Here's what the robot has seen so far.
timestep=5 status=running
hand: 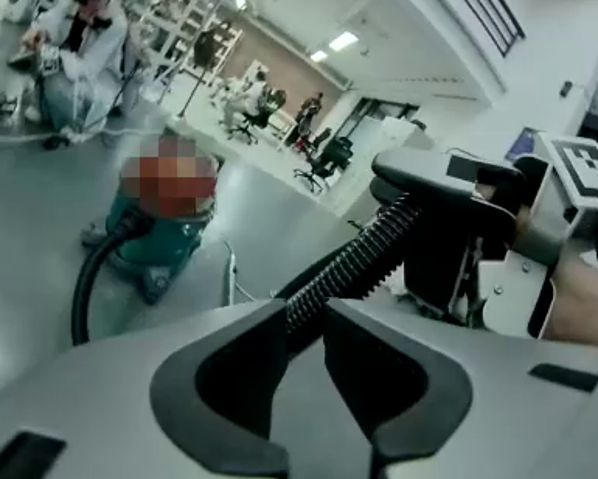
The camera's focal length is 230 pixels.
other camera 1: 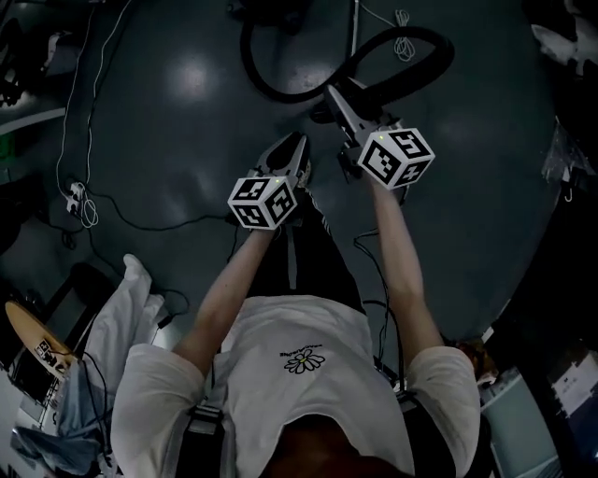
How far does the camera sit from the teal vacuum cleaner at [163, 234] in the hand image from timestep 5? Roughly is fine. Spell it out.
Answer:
sixty-four centimetres
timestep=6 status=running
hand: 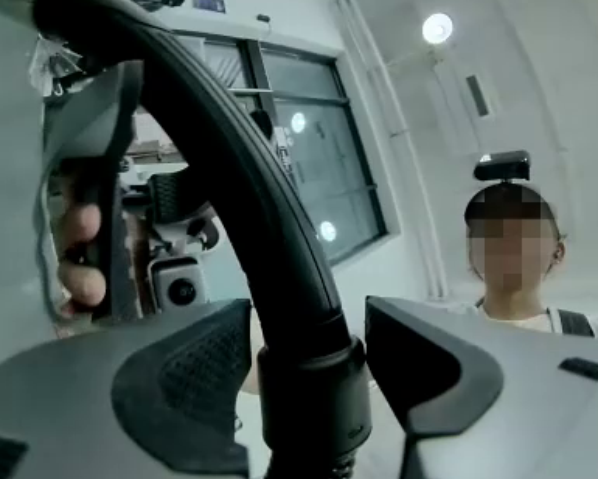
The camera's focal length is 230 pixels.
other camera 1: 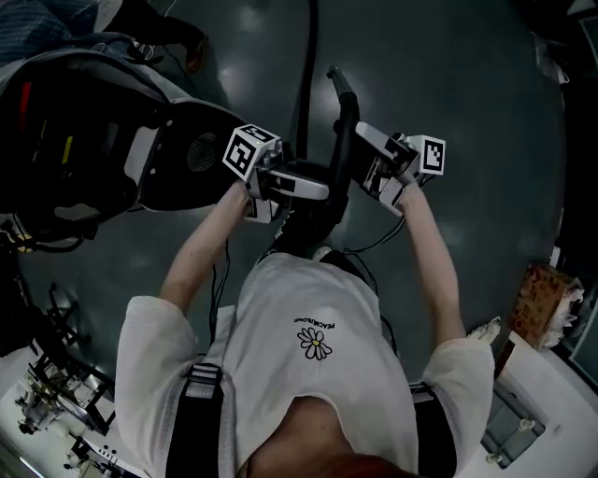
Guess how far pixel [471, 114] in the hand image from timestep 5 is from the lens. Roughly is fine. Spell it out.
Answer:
two hundred forty-five centimetres
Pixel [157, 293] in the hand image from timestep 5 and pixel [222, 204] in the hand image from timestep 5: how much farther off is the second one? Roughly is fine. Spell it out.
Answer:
seventy-seven centimetres
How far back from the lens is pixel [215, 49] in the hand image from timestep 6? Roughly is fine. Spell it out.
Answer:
two hundred fifty-four centimetres
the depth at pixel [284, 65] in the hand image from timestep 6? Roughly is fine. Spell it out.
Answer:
three hundred twenty-five centimetres
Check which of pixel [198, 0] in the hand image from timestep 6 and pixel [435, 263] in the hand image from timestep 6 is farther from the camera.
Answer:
pixel [435, 263] in the hand image from timestep 6
